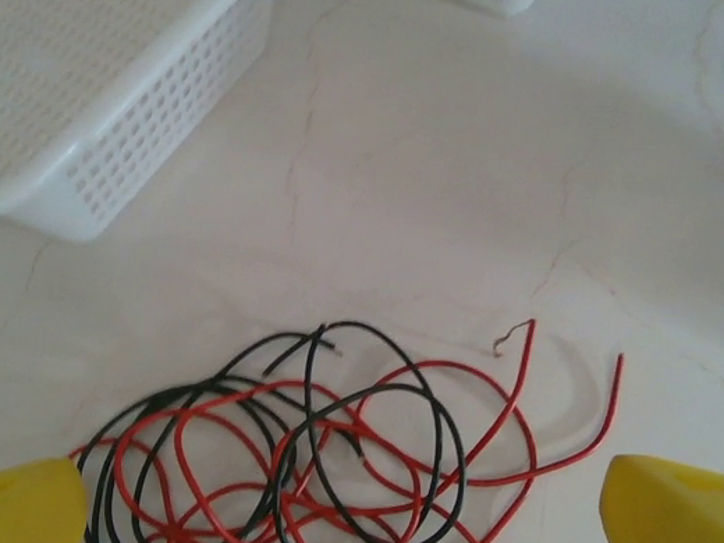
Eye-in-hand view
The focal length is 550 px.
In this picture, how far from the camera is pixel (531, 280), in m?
0.309 meters
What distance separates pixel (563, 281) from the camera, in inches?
12.2 inches
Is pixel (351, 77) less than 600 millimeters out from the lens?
Yep
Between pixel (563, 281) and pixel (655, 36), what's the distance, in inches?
8.1 inches
